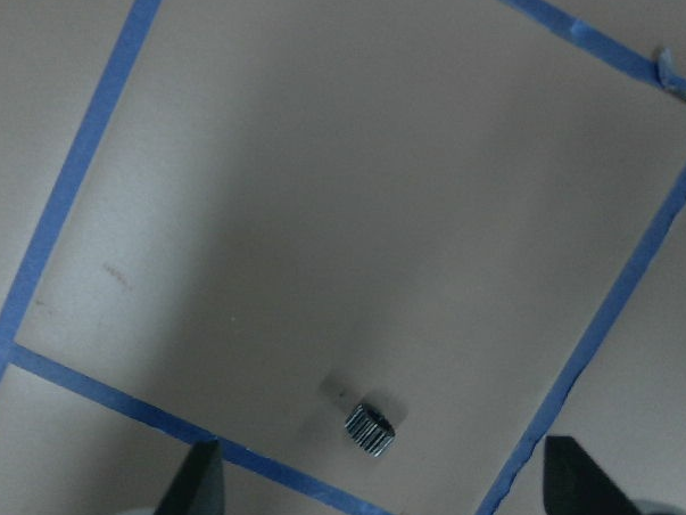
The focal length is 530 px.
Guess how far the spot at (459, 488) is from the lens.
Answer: 25.9 cm
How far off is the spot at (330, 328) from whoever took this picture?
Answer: 24.5 cm
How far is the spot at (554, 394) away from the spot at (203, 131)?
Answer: 20.3 cm
